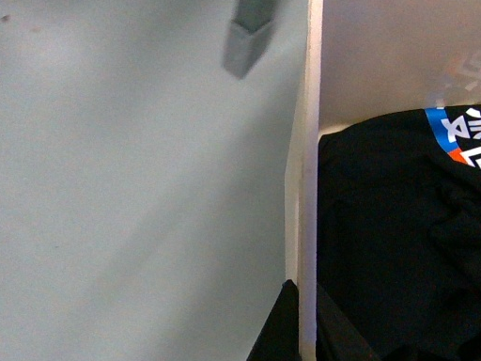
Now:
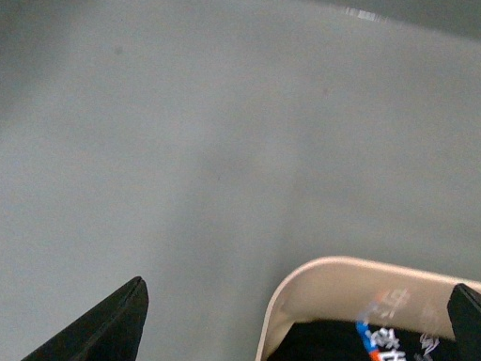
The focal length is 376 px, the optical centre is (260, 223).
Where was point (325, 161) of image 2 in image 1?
out of view
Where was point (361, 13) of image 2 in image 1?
out of view
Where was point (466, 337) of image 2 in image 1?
on the gripper
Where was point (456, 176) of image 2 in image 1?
out of view
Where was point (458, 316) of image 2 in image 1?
on the gripper
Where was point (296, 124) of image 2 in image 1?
out of view
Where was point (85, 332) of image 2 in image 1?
on the gripper
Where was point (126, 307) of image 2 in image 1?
on the gripper
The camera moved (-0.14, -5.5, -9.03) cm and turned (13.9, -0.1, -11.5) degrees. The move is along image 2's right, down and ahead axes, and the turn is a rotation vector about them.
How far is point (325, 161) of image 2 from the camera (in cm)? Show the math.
Match in image 1: out of view, so can't triangulate
Depth by eye ~ 58.2 cm
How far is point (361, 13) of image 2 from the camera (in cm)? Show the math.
Match in image 1: out of view, so can't triangulate
Depth by eye ~ 72.1 cm
